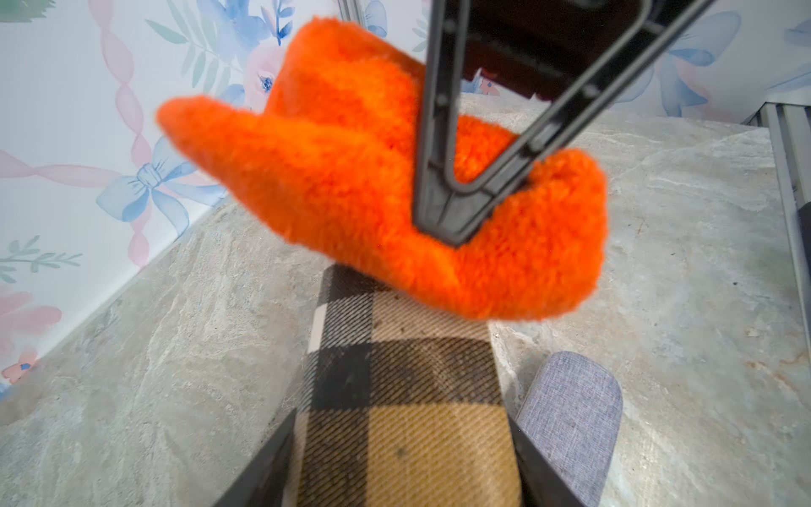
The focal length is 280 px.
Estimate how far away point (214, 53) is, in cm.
44.6
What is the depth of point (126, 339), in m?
0.355
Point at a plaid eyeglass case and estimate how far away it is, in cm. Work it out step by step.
Location: (395, 352)
Endpoints: (307, 386), (499, 386)
Span in pixels = 499 - 307 = 192 px
Actual span ≈ 5.3 cm
Distance = focal length × actual span / span in pixels = 280 × 5.3 / 192 = 7.7 cm
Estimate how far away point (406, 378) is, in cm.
7.4
